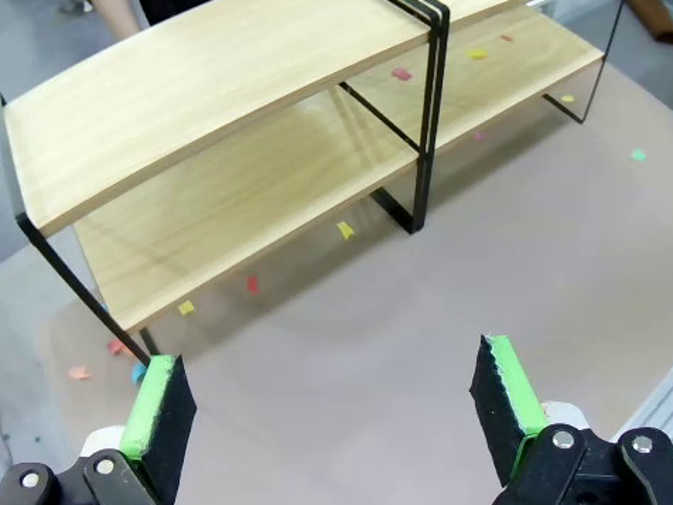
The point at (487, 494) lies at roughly 54.0 centimetres from the camera.
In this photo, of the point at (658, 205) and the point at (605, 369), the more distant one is the point at (658, 205).
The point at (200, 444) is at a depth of 58.9 centimetres.
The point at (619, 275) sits 68.2 centimetres from the camera.
